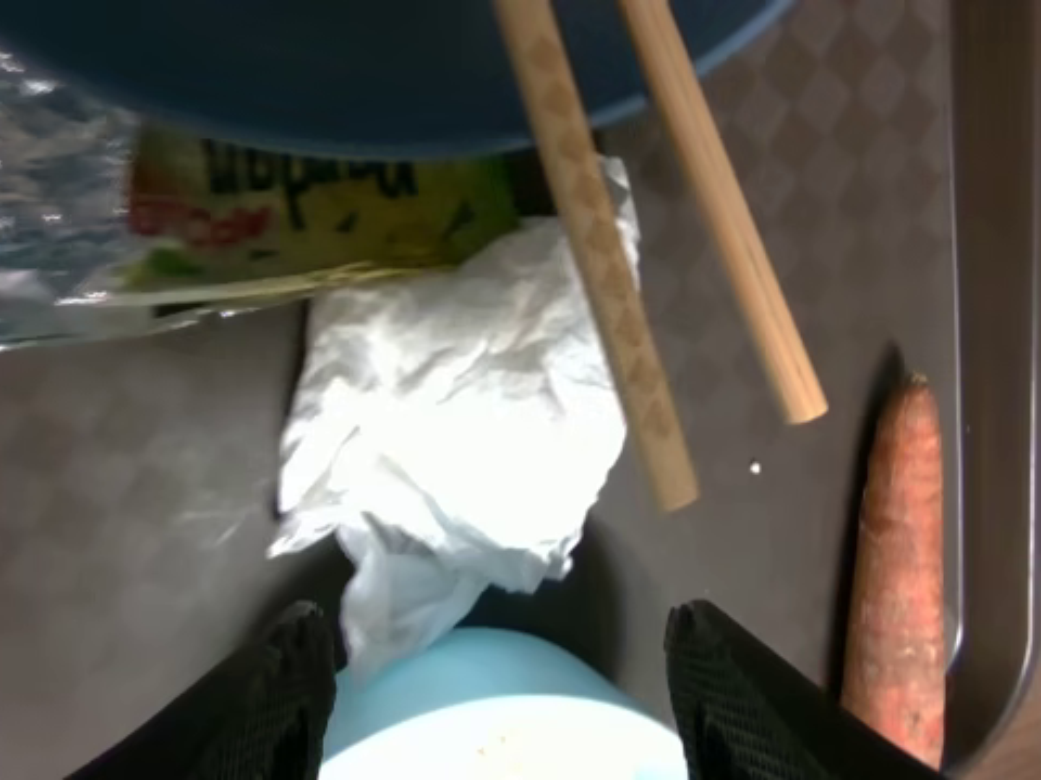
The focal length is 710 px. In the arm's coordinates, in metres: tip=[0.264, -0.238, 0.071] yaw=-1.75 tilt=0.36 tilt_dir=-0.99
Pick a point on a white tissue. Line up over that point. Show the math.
White tissue: pixel (452, 443)
Where the gripper would land: (415, 490)
Gap right in the picture ~ 0.007 m
Gap up in the picture ~ 0.012 m
Picture right, in the arm's axes = (cos(yaw), sin(yaw)) = (cos(-1.75), sin(-1.75)) = (-0.178, -0.984)
Picture up, in the arm's axes = (-sin(yaw), cos(yaw)) = (0.984, -0.178)
Move = gap right * picture right + gap up * picture up = 0.007 * (-0.178, -0.984) + 0.012 * (0.984, -0.178) = (0.011, -0.009) m
New position = tip + move = (0.264, -0.238) + (0.011, -0.009) = (0.275, -0.247) m
Distance to move = sqrt(0.011**2 + (-0.009)**2) = 0.014 m
Lined up already (within 0.02 m)? 0.014 < 0.02, so yes
